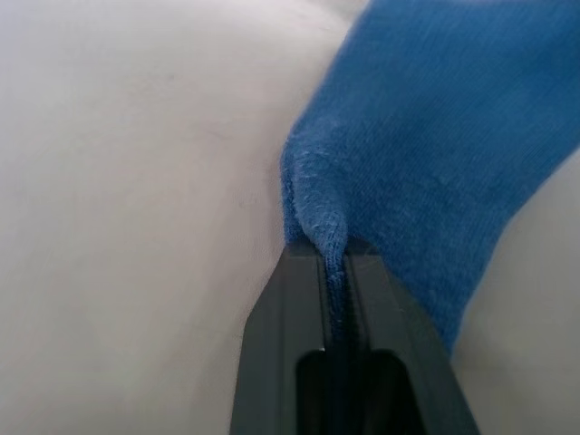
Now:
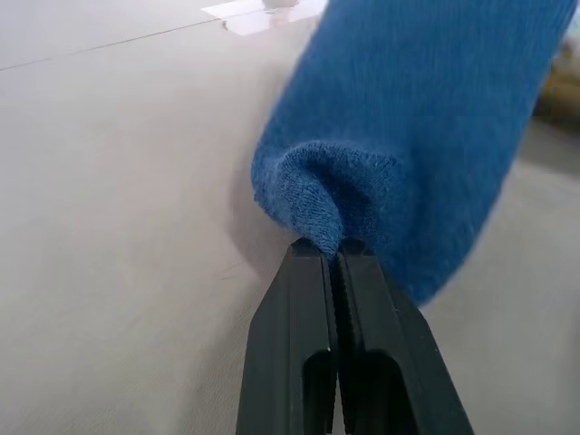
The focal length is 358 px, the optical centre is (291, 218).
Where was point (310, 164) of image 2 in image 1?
moved
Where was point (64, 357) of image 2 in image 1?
out of view
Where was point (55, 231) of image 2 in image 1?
out of view
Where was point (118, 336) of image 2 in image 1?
out of view
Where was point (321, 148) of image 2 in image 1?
moved
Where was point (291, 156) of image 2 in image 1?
moved
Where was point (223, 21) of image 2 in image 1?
out of view
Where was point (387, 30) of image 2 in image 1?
out of view
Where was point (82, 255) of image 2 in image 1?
out of view
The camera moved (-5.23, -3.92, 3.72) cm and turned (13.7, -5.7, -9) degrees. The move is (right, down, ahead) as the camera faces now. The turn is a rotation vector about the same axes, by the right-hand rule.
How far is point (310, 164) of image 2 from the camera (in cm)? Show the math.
Same point in image 1: it moved, so can't triangulate
Depth ≈ 9.9 cm
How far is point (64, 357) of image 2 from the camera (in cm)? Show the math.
Same point in image 1: out of view, so can't triangulate
Depth ≈ 8.7 cm
